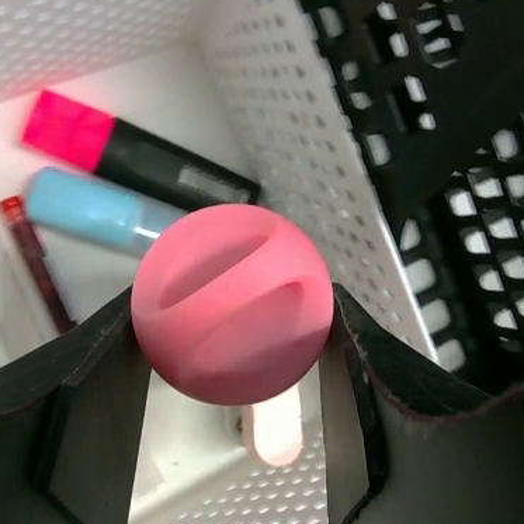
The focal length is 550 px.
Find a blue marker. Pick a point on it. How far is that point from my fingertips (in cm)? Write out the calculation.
Where the fingertips would meet: pixel (230, 297), depth ≈ 14.9 cm
Blue marker: pixel (96, 208), depth ≈ 22.8 cm
Forward = object depth - fingertip depth = 22.8 - 14.9 = 7.9 cm
Right of the fingertips ≈ -5.9 cm
Down from the fingertips ≈ -2.8 cm
Total distance = √(forward² + right² + down²) = √(7.9² + (-5.9)² + (-2.8)²) = 10.2 cm
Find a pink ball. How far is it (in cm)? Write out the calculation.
Location: (232, 302)
Edges: (160, 377), (303, 234)
Apparent size = √((303 - 160)² + (377 - 234)²) = 202 px
Actual size ≈ 4.1 cm
Distance from the camera = focal length · actual size / apparent size = 550 · 4.1 / 202 = 11.2 cm
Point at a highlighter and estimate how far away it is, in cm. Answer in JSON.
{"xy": [129, 151], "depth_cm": 23.1}
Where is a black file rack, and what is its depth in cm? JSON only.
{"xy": [502, 103], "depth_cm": 11.9}
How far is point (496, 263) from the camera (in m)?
0.277
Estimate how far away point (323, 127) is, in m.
0.186
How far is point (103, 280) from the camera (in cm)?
24.4
